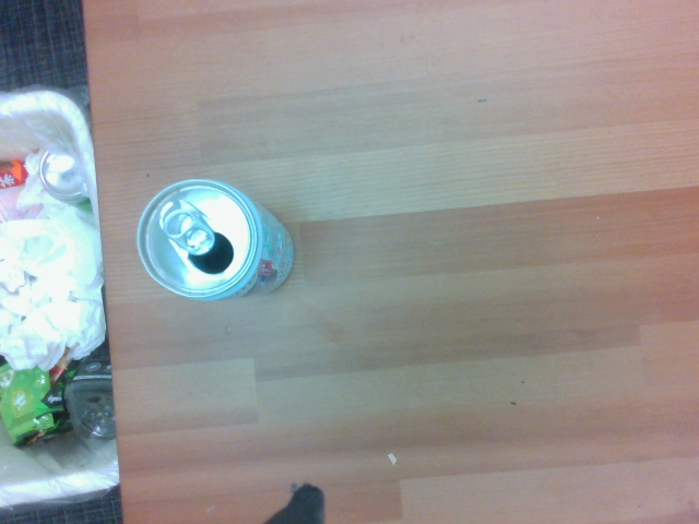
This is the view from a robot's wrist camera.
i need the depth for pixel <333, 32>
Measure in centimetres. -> 44.4
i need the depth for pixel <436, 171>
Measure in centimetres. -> 44.0
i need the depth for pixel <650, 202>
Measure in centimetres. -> 43.6
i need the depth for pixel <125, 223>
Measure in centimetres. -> 44.3
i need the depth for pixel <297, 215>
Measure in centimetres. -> 44.0
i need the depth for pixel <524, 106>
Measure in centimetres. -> 44.0
